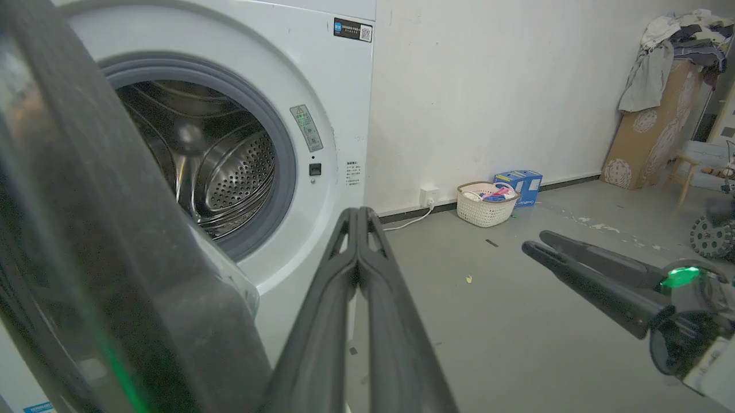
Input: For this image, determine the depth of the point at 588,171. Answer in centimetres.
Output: 204.6 cm.
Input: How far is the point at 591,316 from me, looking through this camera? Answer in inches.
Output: It's about 33.8 in away.
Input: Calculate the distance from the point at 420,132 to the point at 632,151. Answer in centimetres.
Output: 179.4 cm or so.
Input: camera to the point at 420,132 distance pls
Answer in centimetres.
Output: I'd say 124.3 cm.
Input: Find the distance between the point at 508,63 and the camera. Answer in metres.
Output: Close to 1.293 m.
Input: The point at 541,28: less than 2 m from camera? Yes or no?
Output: yes
